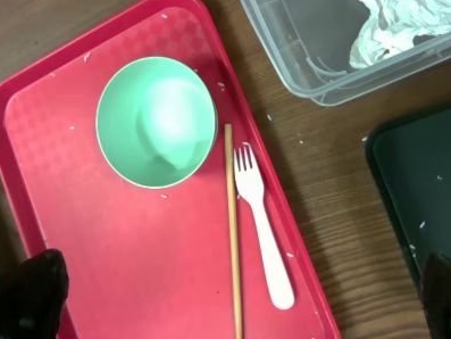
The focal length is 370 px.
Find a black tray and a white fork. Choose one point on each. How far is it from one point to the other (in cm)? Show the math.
Black tray: pixel (436, 150), depth ≈ 32.1 cm
White fork: pixel (250, 184), depth ≈ 35.2 cm
Difference across the image ≈ 16.6 cm
Depth difference = 35.2 - 32.1 = 3.1 cm
Straight-line distance = √(difference across the image² + depth difference²) = √(16.6² + 3.1²) = 16.9 cm
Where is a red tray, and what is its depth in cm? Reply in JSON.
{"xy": [139, 237], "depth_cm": 39.2}
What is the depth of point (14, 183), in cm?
42.7
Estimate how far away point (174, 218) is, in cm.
38.2
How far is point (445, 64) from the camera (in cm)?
31.9
